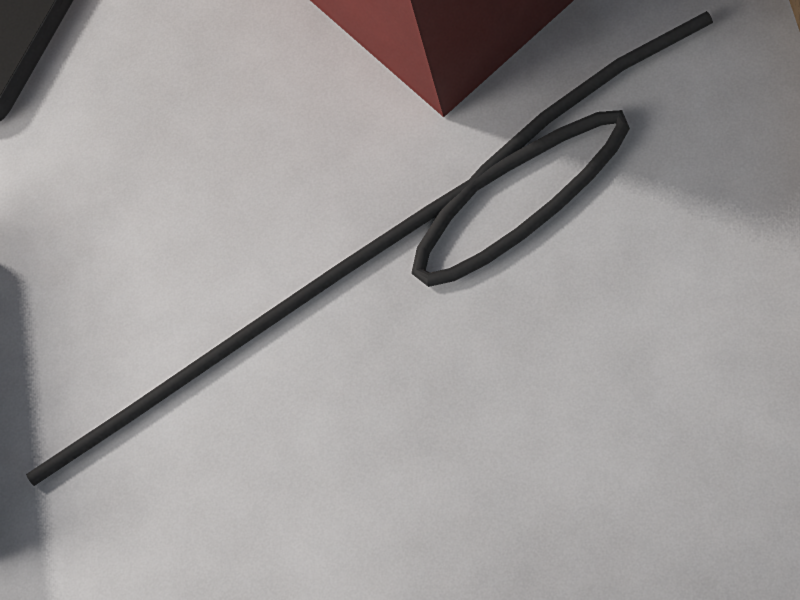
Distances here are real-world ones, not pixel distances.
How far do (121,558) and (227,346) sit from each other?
71 mm

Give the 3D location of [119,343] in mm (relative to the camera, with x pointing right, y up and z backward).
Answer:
(-89, -14, -495)

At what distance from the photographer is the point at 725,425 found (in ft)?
1.485

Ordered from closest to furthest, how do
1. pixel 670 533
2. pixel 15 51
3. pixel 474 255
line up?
pixel 670 533
pixel 474 255
pixel 15 51

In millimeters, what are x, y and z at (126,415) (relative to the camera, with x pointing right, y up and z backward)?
(-84, -35, -480)

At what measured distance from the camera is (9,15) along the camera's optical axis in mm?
542

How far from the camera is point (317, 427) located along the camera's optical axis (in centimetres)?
47.3

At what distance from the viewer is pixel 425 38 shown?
465mm

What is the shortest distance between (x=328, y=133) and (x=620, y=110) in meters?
0.095

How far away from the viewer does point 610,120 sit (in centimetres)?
49.3

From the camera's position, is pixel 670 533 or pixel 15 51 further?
pixel 15 51

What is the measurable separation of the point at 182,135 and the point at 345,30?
0.065 metres

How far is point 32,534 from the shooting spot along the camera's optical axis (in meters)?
0.475

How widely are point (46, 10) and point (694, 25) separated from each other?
220mm

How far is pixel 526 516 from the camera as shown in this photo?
1.483ft

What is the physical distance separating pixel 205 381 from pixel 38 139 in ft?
0.363

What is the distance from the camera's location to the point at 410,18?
0.457 metres

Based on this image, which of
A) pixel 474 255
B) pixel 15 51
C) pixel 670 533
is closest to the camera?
pixel 670 533

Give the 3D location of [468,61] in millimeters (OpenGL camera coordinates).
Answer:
(22, 75, -493)

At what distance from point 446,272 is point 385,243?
0.022 metres

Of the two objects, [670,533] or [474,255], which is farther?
[474,255]

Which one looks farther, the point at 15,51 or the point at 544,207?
the point at 15,51

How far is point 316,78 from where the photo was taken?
52.1cm
